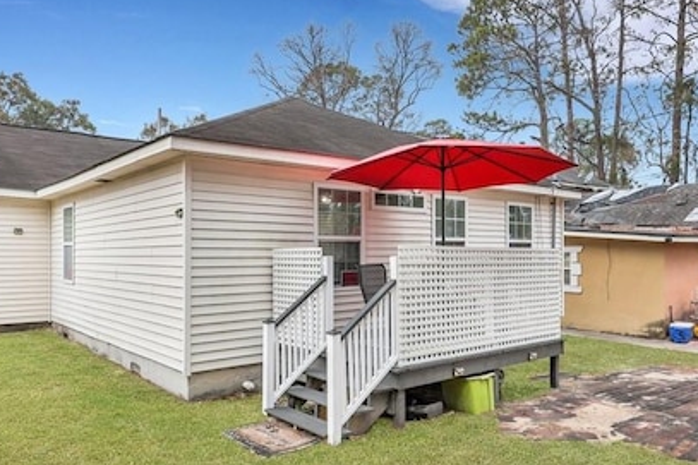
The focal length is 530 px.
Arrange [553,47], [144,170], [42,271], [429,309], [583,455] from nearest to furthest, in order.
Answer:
[583,455]
[429,309]
[144,170]
[42,271]
[553,47]

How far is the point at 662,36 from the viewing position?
21.5 metres

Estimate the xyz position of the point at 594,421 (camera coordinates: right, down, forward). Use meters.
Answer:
(2.44, 1.88, 5.11)

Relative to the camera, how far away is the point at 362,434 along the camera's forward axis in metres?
4.71

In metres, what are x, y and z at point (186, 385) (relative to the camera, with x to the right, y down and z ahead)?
(-1.84, 1.73, 5.91)

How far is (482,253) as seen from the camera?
5537mm

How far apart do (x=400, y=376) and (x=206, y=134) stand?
3.36 m

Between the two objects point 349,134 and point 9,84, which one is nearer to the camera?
point 349,134

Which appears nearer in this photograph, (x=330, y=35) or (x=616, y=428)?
(x=616, y=428)

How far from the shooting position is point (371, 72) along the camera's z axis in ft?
83.9

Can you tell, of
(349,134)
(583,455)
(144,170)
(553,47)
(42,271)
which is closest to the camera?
(583,455)

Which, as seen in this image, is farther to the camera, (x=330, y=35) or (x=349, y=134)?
(x=330, y=35)

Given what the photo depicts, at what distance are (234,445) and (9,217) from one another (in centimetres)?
857

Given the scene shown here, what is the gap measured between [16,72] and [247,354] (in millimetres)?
34462

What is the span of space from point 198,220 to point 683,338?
9578 millimetres

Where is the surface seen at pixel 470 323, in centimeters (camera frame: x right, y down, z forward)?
(127, 95, 541)

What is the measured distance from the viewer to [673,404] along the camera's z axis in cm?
574

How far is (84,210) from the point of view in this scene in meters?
9.07

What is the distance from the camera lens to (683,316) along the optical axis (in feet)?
36.4

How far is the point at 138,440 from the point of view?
469 cm

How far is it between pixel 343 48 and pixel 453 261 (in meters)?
21.8

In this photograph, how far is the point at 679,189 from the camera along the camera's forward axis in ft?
53.5

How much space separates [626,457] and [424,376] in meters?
1.80
